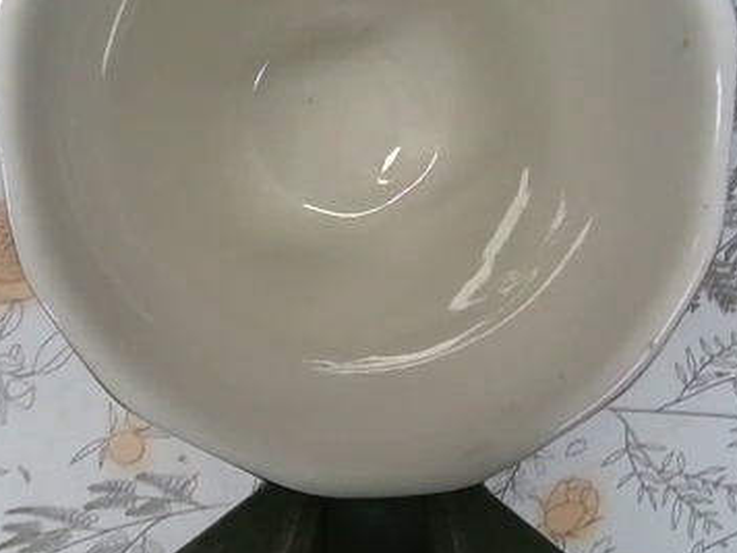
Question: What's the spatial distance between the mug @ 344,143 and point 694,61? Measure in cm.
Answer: About 4.9 cm apart.

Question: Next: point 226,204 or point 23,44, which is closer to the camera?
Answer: Point 23,44 sits closer.

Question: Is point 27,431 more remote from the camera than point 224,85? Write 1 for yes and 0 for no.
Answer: 1

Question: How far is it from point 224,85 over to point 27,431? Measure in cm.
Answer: My estimate is 17.9 cm.

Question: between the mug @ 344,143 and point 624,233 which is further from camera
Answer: Probably the mug @ 344,143.

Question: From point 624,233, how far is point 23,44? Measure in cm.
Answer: Around 7.1 cm.

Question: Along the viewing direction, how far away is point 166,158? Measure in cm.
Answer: Somewhere near 10.9 cm.

